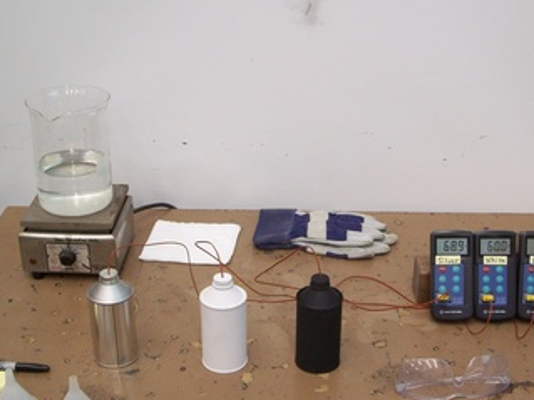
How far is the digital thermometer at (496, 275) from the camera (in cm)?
141.9
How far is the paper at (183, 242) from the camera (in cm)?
163.6
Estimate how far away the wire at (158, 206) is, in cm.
172.1
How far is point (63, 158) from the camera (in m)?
1.391
